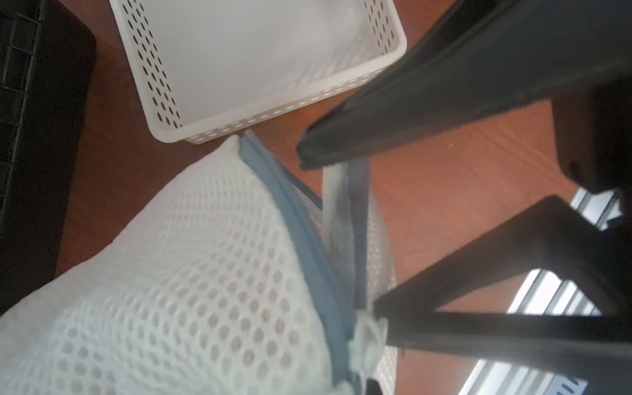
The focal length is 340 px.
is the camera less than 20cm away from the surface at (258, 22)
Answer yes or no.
no
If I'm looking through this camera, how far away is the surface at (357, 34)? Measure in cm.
around 40.5cm
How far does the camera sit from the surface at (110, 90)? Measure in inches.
around 16.8in
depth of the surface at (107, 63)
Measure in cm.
around 42.9cm
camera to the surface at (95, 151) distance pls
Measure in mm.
around 427mm
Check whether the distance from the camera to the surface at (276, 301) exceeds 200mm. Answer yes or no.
no
